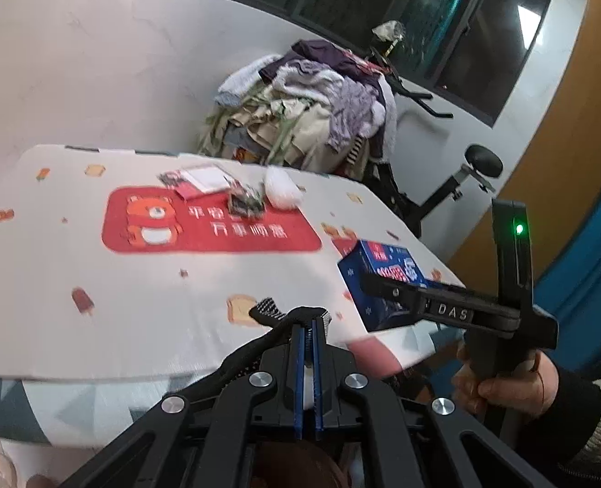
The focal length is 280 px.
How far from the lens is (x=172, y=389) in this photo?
23.0 cm

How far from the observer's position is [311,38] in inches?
47.38

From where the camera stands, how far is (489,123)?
1.218m

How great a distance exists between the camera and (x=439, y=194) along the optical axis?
1217 millimetres

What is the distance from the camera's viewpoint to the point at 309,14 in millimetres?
1283

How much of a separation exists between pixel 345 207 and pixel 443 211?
1.035 metres

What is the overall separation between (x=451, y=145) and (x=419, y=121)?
0.254 meters

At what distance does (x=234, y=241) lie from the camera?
17.43 inches

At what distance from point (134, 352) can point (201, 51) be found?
3.958 feet

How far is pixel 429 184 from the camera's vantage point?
58.68 inches

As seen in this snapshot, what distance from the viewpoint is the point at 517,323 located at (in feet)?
0.474

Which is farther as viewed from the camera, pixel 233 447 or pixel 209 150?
pixel 209 150

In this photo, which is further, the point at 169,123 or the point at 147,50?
the point at 169,123

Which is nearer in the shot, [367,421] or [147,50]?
[367,421]

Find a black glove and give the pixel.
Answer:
(269, 309)

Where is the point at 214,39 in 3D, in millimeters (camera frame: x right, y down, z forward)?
(-373, -886, 949)

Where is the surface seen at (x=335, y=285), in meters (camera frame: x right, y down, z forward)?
(0.056, 0.066, 0.448)

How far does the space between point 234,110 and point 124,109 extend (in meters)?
0.482
